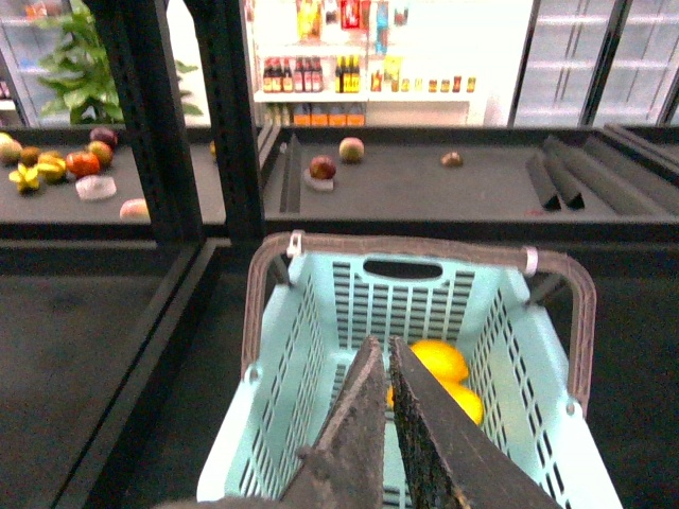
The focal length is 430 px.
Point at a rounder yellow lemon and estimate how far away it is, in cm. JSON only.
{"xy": [444, 361], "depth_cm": 58.2}
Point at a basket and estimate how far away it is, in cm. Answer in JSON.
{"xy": [474, 306], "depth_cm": 59.7}
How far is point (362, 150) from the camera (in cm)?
152.3
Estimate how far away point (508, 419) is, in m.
0.45
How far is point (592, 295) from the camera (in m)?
0.34
